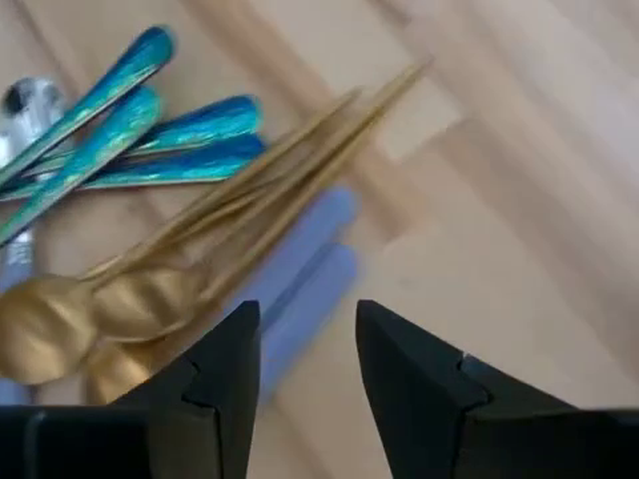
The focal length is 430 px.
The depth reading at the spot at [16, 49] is 19.4 centimetres.
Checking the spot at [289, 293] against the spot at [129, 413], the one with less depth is the spot at [129, 413].
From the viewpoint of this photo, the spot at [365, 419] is 16.0 centimetres away.
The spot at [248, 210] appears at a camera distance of 17.8 centimetres.
